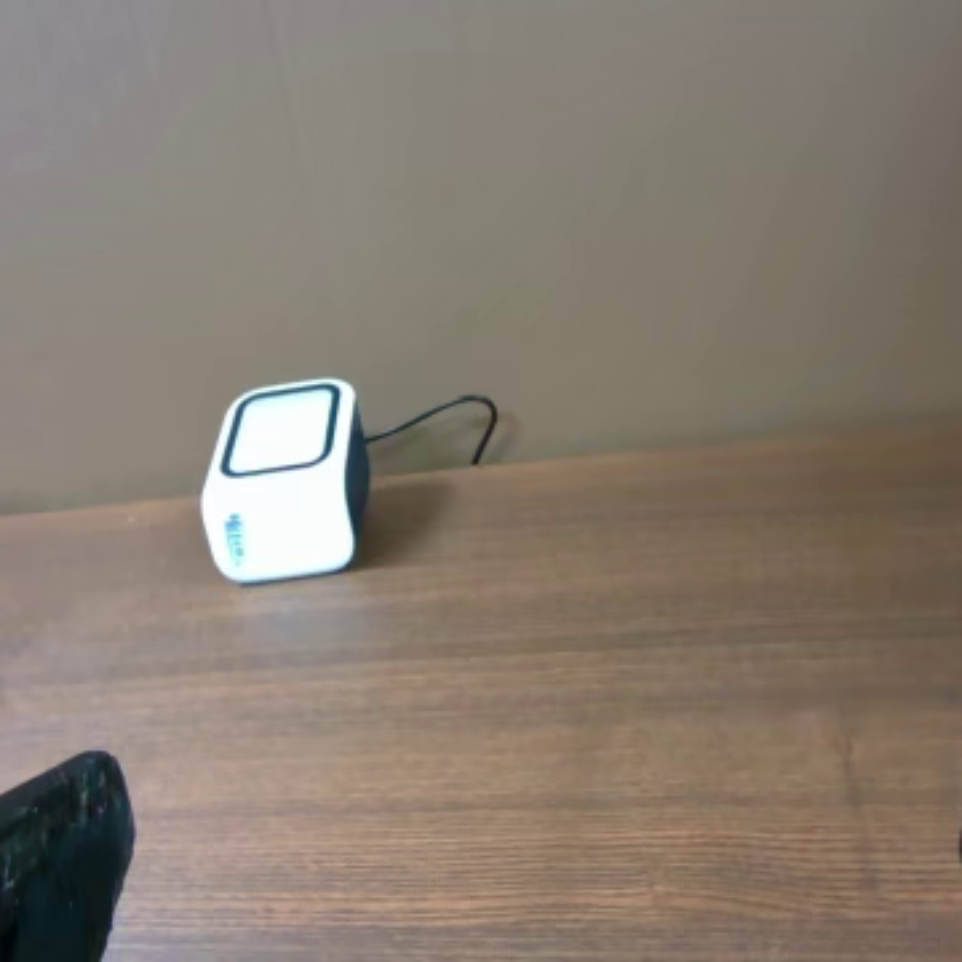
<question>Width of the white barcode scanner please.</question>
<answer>9.8 cm</answer>
